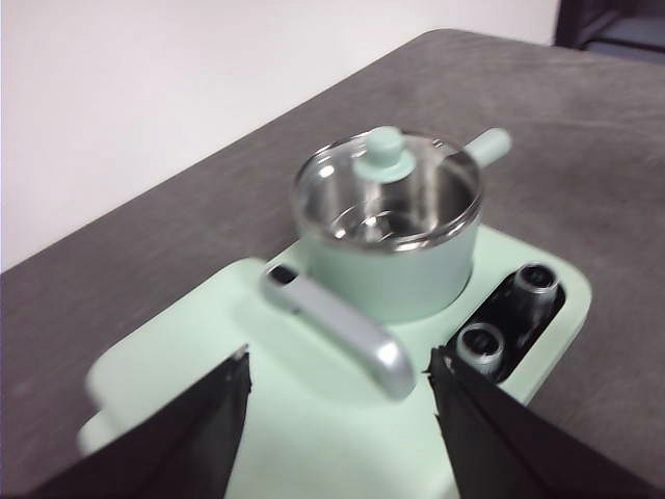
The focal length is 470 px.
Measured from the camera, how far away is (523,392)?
33.8 cm

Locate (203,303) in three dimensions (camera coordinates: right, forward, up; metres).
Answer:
(-0.115, 0.398, -0.045)

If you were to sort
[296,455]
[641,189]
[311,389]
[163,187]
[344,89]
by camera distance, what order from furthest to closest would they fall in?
[344,89]
[163,187]
[641,189]
[311,389]
[296,455]

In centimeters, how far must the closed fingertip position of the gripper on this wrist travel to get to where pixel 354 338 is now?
18.6

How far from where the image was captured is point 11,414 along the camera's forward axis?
0.439m

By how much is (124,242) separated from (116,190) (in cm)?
9.7

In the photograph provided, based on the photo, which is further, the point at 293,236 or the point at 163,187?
the point at 163,187

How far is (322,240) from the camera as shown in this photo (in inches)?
14.19

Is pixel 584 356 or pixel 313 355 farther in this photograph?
pixel 584 356

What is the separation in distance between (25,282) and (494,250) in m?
0.542

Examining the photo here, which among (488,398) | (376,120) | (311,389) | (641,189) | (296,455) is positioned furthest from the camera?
(376,120)

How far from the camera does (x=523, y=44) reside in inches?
35.86

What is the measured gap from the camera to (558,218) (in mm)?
549

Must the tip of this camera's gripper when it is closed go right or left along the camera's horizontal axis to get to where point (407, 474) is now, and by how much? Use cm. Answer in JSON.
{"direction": "right", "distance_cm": 3.8}

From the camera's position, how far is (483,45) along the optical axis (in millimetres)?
927

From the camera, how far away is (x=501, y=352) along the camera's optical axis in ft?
1.125

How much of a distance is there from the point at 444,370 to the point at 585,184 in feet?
1.864

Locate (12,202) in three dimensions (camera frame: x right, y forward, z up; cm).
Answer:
(-39.4, 57.1, 5.8)

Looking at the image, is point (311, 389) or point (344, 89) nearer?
point (311, 389)

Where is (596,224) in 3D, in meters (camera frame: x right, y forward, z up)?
(0.290, 0.537, 0.030)

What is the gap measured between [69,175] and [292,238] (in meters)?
0.301

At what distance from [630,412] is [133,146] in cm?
64.3

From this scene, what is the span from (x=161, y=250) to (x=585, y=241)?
0.495 m

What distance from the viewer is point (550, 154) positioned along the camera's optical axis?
64.3 centimetres

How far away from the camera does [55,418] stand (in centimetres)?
43.1

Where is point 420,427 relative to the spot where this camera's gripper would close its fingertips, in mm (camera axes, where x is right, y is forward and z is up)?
(49, 171, -81)

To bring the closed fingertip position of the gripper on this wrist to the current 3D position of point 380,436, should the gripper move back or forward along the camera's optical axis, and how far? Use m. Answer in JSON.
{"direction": "forward", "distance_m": 0.171}
